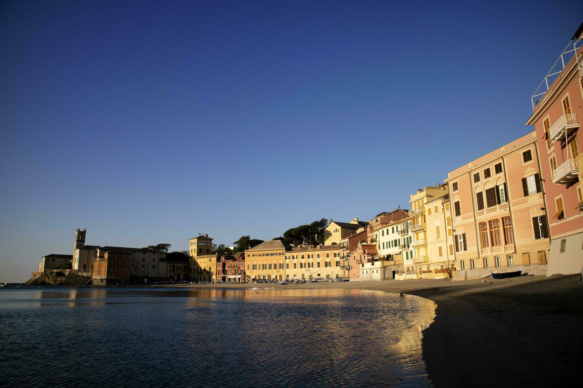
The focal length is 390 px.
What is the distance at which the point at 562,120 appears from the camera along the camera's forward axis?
89.8 ft

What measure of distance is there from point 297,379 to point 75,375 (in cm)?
766

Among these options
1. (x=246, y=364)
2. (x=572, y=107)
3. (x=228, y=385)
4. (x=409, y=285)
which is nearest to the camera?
(x=228, y=385)

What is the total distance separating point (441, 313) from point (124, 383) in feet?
63.3

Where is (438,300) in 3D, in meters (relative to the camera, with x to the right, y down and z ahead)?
(12.87, 9.34, 33.94)

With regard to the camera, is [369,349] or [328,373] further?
[369,349]

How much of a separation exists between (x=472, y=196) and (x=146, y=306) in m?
42.1

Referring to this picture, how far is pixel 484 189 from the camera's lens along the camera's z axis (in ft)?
158

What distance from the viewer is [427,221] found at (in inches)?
2581

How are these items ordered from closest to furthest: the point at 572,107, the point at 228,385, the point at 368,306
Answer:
the point at 228,385, the point at 572,107, the point at 368,306

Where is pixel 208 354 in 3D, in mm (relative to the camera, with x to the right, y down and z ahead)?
(-3408, 6612, 16016)

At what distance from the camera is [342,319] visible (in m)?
26.0

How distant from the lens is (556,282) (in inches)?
1060

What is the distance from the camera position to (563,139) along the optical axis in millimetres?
28969

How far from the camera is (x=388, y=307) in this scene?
3269cm

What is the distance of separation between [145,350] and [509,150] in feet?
139

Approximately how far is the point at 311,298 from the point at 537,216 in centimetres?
2710

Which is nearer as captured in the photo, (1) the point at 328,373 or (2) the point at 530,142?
(1) the point at 328,373

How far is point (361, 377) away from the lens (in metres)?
11.6

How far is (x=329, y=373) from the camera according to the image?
12344 millimetres

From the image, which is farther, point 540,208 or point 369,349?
point 540,208

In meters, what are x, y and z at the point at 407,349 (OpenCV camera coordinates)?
(4.47, 6.03, 15.01)

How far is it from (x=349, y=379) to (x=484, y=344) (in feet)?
18.8
